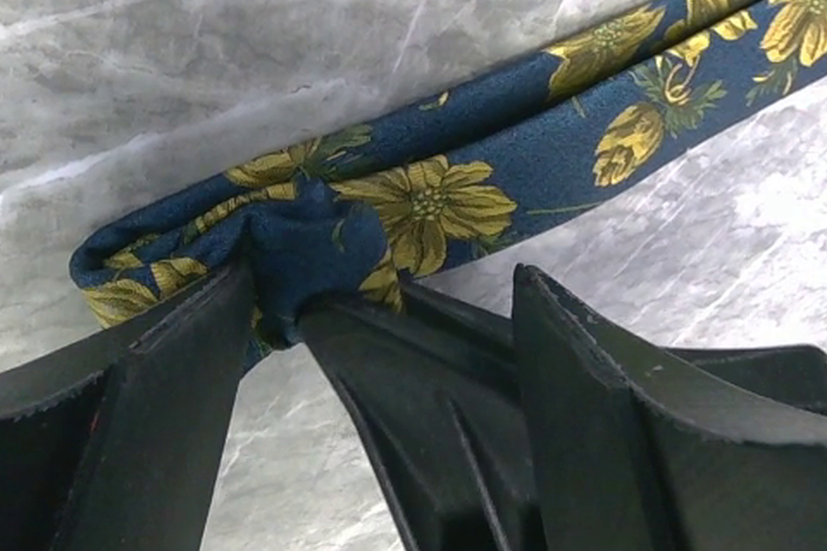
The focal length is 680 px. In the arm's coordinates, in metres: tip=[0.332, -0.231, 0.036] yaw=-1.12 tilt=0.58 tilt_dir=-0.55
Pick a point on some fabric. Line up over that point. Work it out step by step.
Fabric: at (416, 191)
Where the gripper would land: (329, 213)
Error right in the picture ≈ 0.017 m
Error up in the picture ≈ 0.010 m
Picture right, in the arm's axes = (cos(yaw), sin(yaw)) = (cos(-1.12), sin(-1.12)) = (0.436, -0.900)
Picture up, in the arm's axes = (-sin(yaw), cos(yaw)) = (0.900, 0.436)
Move = error right × picture right + error up × picture up = 0.017 × (0.436, -0.900) + 0.010 × (0.900, 0.436) = (0.016, -0.011) m
New position = tip + move = (0.332, -0.231) + (0.016, -0.011) = (0.348, -0.242) m
Distance to move = √(0.016² + (-0.011)²) = 0.019 m
Already lined up (within 0.02 m)? 0.019 < 0.02, so yes
